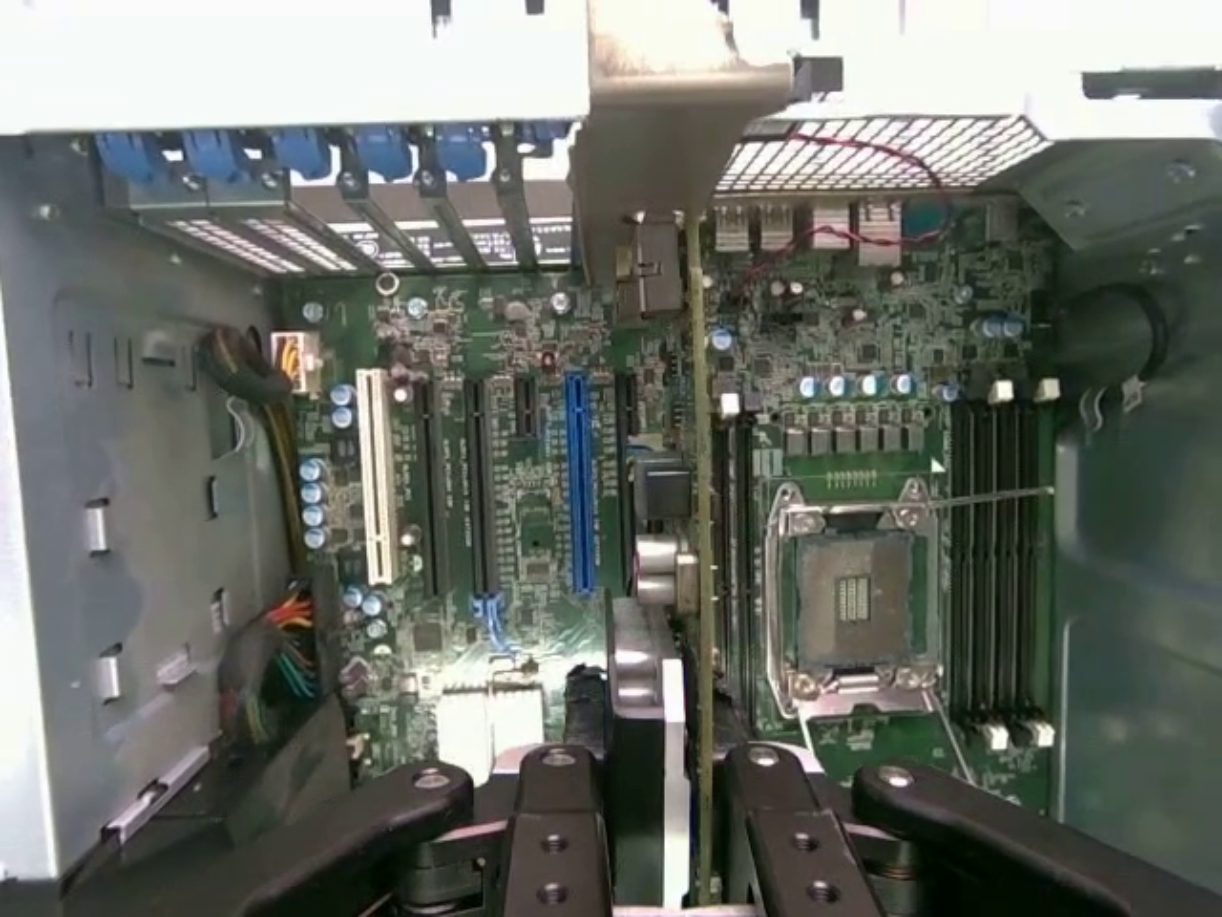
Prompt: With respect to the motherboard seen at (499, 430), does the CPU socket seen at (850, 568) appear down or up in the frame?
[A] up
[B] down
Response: B

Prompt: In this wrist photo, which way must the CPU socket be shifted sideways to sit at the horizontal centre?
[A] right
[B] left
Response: B

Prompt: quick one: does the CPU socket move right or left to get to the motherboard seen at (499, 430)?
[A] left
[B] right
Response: A

